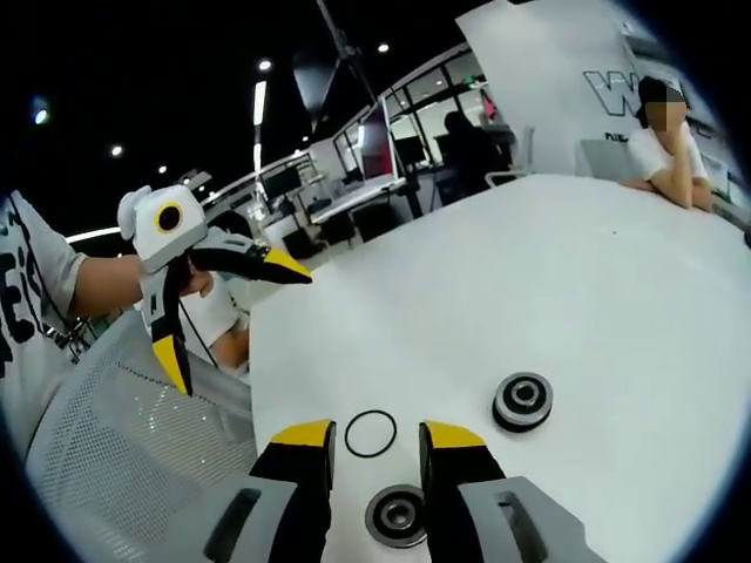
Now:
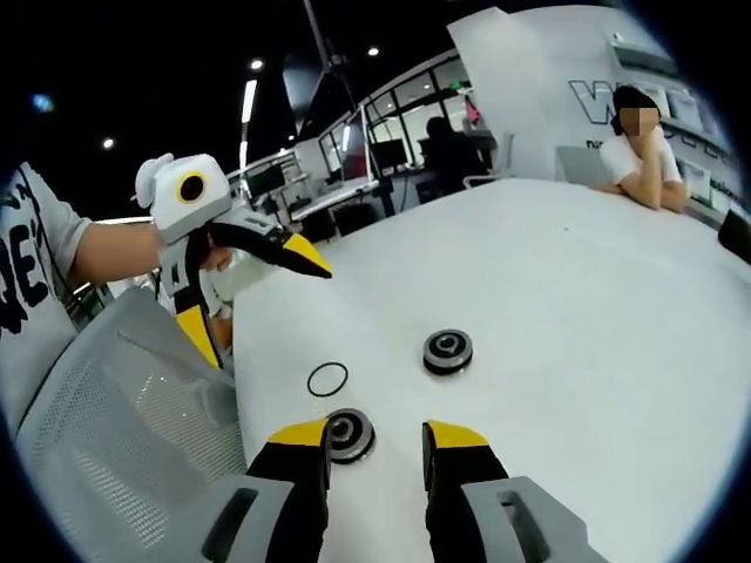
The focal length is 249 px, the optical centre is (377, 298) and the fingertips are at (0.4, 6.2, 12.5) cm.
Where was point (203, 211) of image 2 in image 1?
[181, 240]
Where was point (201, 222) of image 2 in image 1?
[180, 250]
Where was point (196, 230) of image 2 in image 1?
[176, 258]
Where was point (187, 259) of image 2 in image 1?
[165, 289]
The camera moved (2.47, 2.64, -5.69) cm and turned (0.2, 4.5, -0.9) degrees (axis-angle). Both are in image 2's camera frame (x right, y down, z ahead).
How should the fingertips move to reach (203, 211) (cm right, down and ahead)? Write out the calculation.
Same point in image 1: (181, 240)
Lens distortion: too large to triangulate
Estimated depth ≈ 17.2 cm
Right of the camera ≈ -15.5 cm
Down from the camera ≈ -7.8 cm
From the fingertips = (right, down, depth) − fingertips = (-15.5, -7.8, 17.2) − (0.4, 6.2, 12.5) = (-15.9, -14.0, 4.7) cm
Would the fingertips close on that exact spot? no
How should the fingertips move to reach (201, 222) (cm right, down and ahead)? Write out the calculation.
Same point in image 1: (180, 250)
Lens distortion: too large to triangulate
Estimated depth ≈ 17.8 cm
Right of the camera ≈ -16.1 cm
Down from the camera ≈ -7.0 cm
From the fingertips = (right, down, depth) − fingertips = (-16.1, -7.0, 17.8) − (0.4, 6.2, 12.5) = (-16.5, -13.2, 5.3) cm
Would the fingertips close on that exact spot? no
